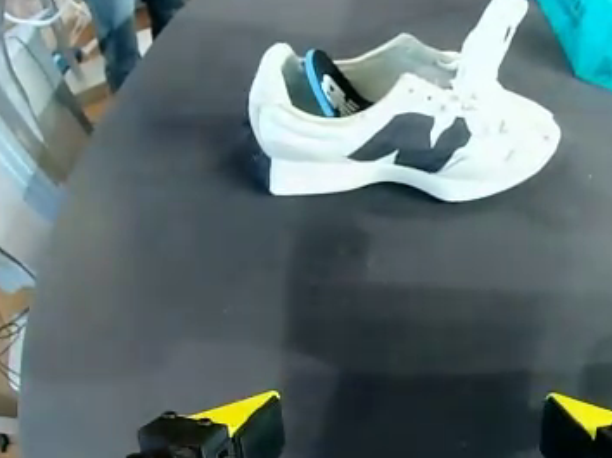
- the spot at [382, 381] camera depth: 0.25 metres.
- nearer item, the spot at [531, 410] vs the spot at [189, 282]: The spot at [531, 410].
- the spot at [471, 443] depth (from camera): 0.21 metres.
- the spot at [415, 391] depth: 0.24 metres.
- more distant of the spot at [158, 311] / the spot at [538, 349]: The spot at [158, 311].
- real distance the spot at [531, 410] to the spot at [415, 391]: 0.10 metres.
